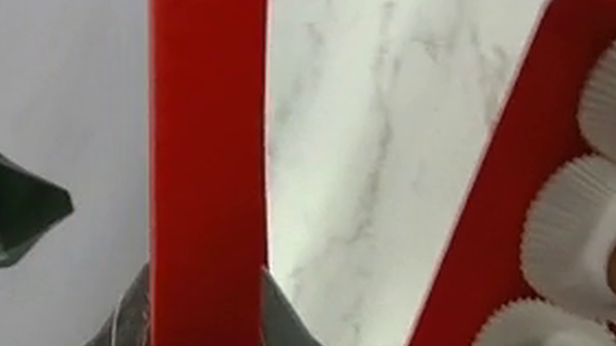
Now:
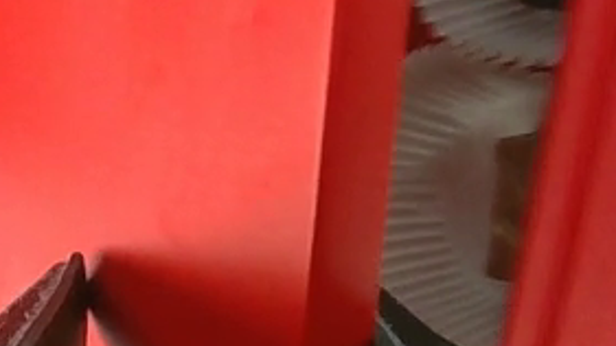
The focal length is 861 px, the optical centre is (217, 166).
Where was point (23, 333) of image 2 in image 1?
on the gripper
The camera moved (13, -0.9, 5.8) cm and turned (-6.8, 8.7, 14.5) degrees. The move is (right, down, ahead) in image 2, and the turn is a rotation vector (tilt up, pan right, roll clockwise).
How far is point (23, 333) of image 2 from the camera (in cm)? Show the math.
Same point in image 1: it moves with the camera, so can't triangulate
Depth by eye: about 11.0 cm
